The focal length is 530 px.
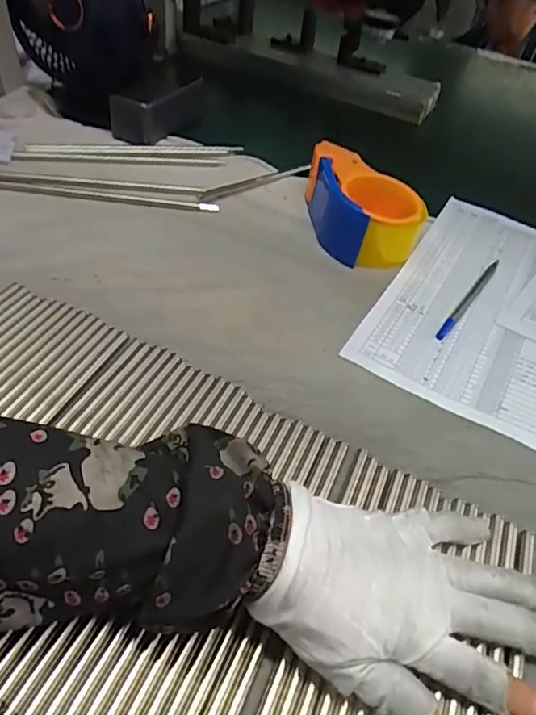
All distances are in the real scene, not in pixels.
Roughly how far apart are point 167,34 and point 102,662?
2.821 ft

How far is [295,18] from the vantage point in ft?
2.890

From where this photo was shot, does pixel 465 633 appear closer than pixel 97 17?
Yes

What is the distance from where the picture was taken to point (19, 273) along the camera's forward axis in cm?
44.0

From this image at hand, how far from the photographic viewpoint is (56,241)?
19.03 inches

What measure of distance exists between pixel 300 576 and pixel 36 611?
0.375ft

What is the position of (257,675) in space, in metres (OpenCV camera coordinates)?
(-0.005, 0.152, 0.251)

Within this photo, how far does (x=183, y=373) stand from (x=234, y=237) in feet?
0.639

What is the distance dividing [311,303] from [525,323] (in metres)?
0.188

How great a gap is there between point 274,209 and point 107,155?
0.212 metres

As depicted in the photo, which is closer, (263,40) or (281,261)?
(281,261)

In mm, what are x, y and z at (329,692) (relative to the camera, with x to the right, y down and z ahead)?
(29, 157, 246)

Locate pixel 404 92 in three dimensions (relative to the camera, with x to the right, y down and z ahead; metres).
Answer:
(0.207, -0.403, 0.800)

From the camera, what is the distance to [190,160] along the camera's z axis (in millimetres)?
617

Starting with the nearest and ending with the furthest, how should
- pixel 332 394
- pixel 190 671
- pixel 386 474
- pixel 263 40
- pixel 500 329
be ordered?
pixel 190 671
pixel 386 474
pixel 332 394
pixel 500 329
pixel 263 40

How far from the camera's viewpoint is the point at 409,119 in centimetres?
78.4

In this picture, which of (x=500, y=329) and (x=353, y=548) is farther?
(x=500, y=329)

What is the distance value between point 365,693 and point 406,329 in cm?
28.3

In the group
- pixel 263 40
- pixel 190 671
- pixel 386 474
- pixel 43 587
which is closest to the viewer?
pixel 43 587

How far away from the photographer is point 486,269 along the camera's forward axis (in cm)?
51.7

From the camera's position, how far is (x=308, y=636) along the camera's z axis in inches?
9.25

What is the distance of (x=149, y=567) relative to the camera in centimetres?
22.1

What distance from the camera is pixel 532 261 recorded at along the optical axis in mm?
528
